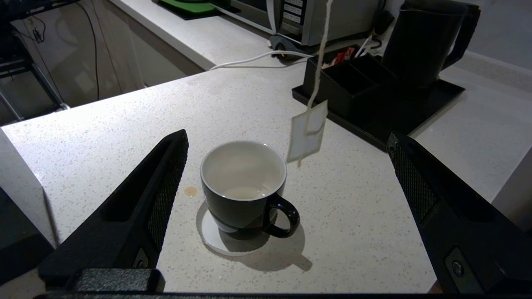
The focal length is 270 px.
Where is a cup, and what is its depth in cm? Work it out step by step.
Pixel: (242, 169)
Endpoints: (235, 141), (258, 234)
Apparent size = √((258 − 235)² + (234 − 141)²) = 96 px
Real size ≈ 11.3 cm
Depth = focal length × real size / apparent size = 270 × 11.3 / 96 = 31.8 cm
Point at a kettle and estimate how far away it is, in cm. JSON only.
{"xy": [431, 20], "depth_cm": 49.1}
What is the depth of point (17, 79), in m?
1.082
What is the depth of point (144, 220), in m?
0.085
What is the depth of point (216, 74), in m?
0.641
